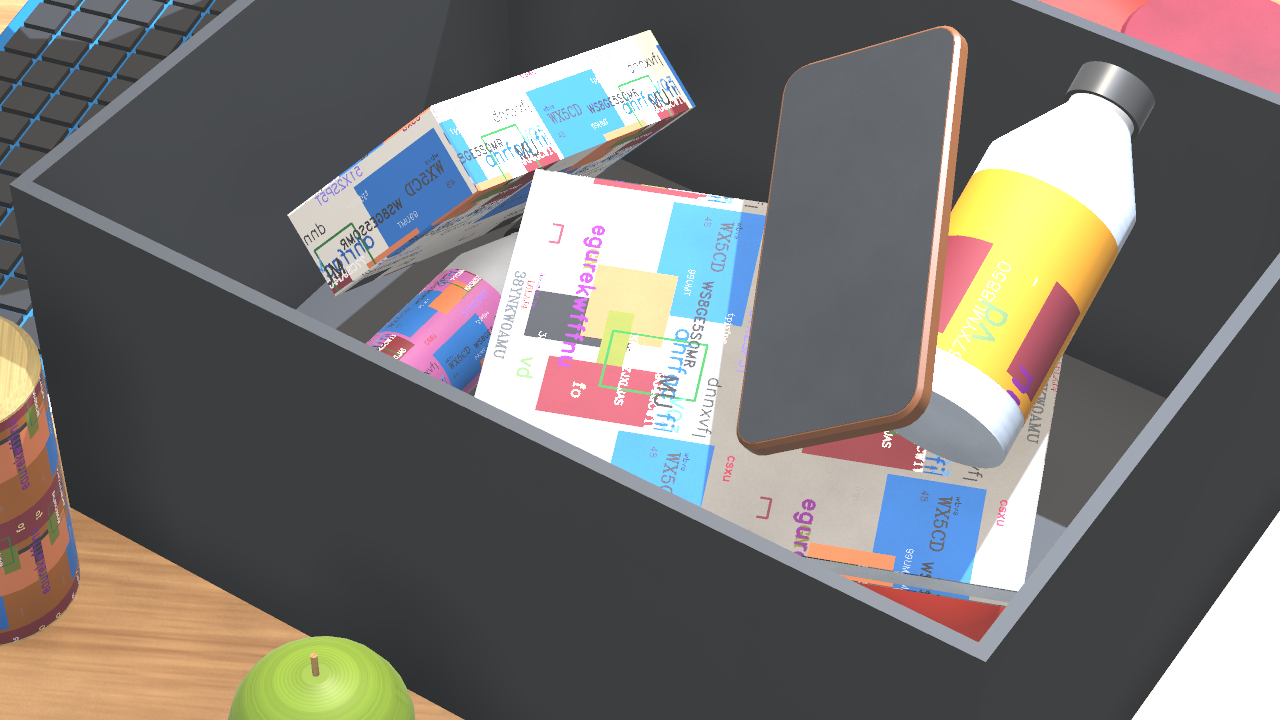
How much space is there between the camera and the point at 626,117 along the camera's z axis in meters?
1.244

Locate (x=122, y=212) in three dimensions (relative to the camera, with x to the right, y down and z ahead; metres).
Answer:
(-0.195, -0.056, 1.168)

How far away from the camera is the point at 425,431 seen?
1.052 m

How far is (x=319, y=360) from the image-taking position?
3.487ft

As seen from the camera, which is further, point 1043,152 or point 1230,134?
point 1230,134

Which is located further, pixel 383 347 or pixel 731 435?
pixel 383 347

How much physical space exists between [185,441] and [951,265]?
0.292 meters

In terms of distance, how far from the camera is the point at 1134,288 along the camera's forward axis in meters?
1.241

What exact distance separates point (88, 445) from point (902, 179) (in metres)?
0.335

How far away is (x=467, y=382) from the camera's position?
1.244 m

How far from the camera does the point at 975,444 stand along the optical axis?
1.080 meters

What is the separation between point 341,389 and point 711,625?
154mm

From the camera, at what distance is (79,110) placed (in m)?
1.378

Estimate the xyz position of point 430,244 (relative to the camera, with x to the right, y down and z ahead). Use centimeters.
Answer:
(-8.3, -4.6, 122.2)

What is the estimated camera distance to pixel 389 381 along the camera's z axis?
1.046m

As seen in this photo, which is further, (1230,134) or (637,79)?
(637,79)

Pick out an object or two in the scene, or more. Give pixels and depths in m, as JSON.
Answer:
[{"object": "box", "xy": [487, 159], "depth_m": 1.168}]

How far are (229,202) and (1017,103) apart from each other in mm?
314
